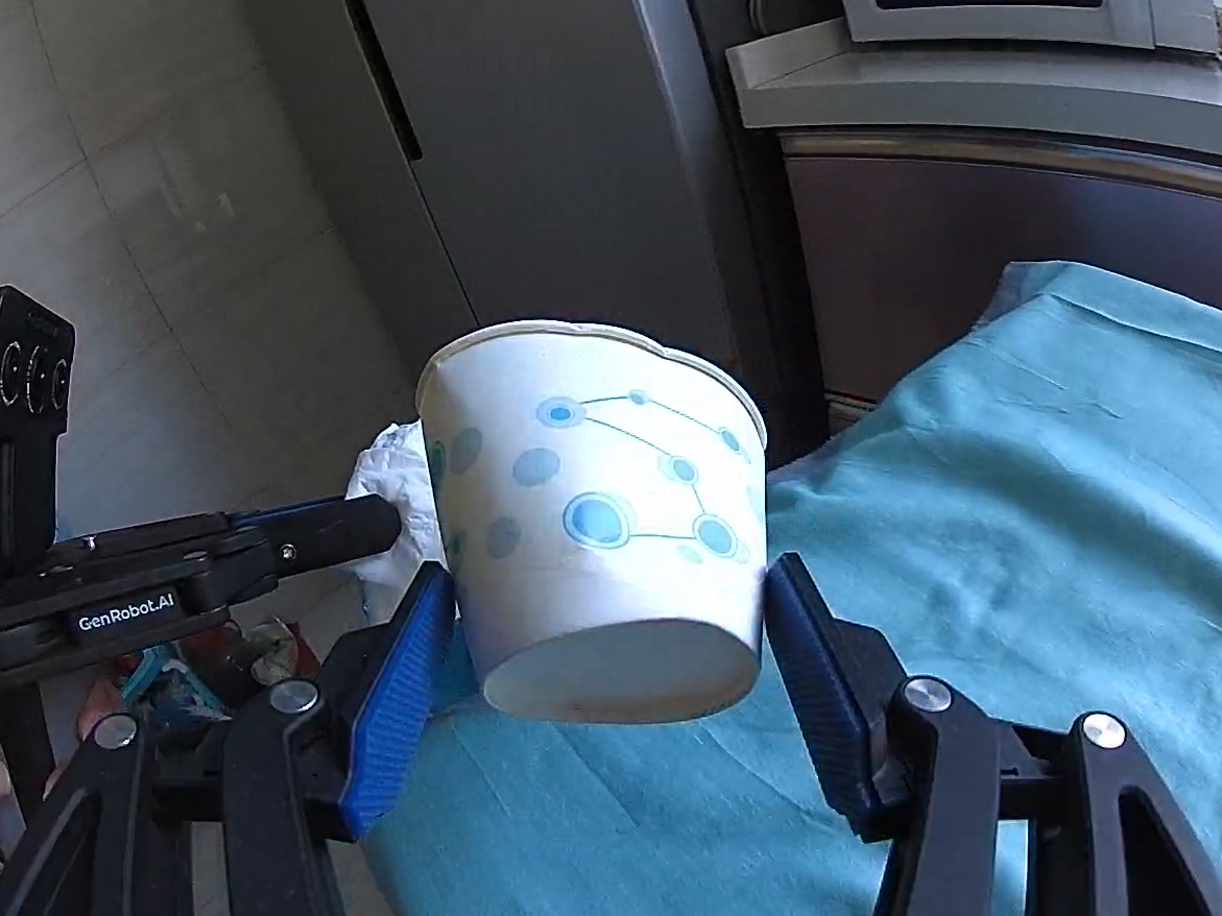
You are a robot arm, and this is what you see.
If I'm looking through this camera, how far away is the paper cup?
Answer: 0.112 m
0.04 m wide hole, the paper cup pass or not
Answer: No
How far back from the lens is the teal cloth?
Answer: 0.177 m
